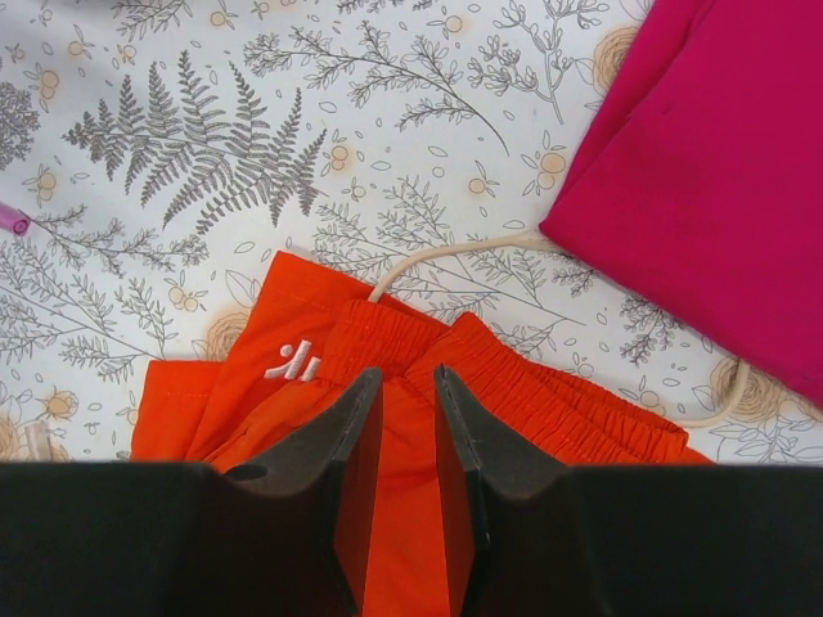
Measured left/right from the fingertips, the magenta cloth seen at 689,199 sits 13.5 centimetres right.
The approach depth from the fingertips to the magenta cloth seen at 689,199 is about 11.8 centimetres.
